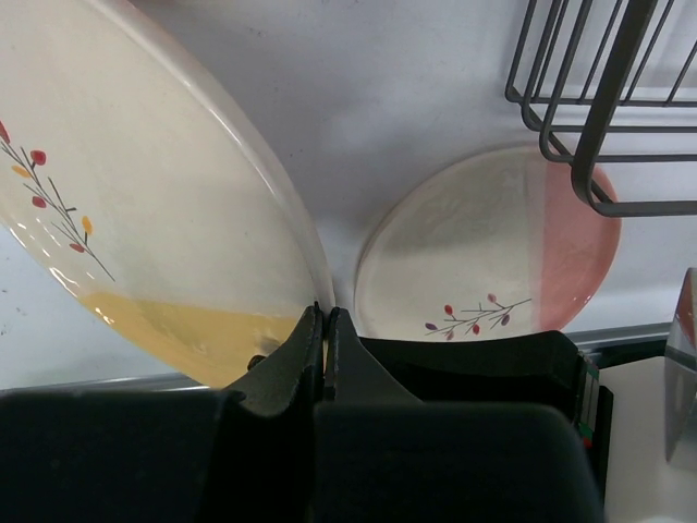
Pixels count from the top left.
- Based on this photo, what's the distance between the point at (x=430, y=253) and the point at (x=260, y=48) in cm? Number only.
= 17.1
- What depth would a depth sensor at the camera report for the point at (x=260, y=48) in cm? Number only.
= 21.2
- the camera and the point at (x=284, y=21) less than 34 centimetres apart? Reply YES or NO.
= YES
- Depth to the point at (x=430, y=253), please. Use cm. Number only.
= 30.5
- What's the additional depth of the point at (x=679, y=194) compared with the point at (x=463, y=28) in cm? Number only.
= 10.1
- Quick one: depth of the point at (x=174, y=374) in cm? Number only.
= 33.3
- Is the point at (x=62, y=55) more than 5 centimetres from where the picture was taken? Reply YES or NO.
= YES
